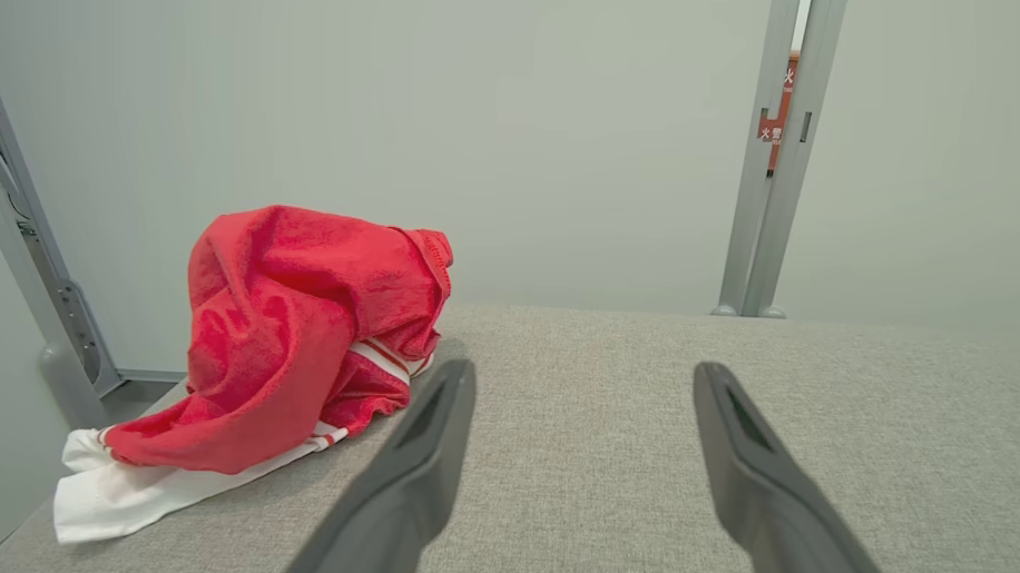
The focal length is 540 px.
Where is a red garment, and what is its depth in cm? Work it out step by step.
Pixel: (313, 282)
Endpoints: (261, 461), (303, 210)
Span in the image = √((303 - 261)² + (461 - 210)²) = 254 px
Real span ≈ 13.2 cm
Distance = focal length × real span / span in the image = 540 × 13.2 / 254 = 28.1 cm
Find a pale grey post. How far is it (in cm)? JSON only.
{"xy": [777, 224], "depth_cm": 70.9}
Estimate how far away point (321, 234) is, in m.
0.292
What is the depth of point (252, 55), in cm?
63.0
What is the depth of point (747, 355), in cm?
39.4
